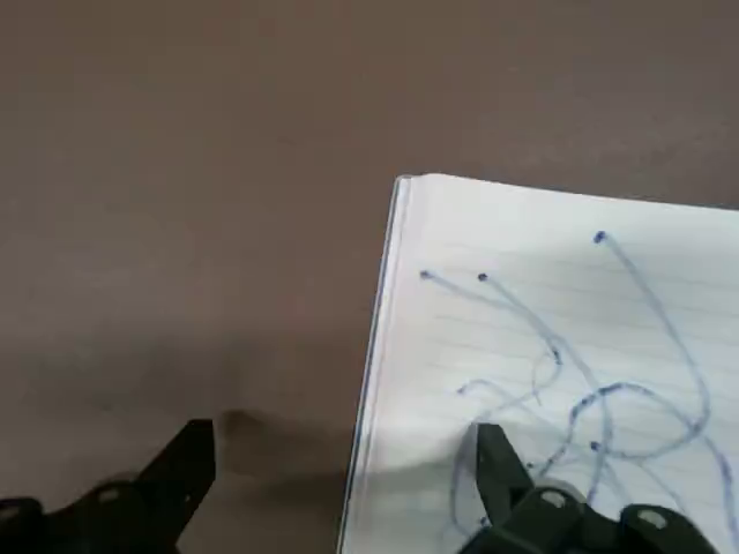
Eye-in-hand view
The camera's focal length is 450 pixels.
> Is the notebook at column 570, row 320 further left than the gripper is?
no
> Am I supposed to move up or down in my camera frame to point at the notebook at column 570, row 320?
up
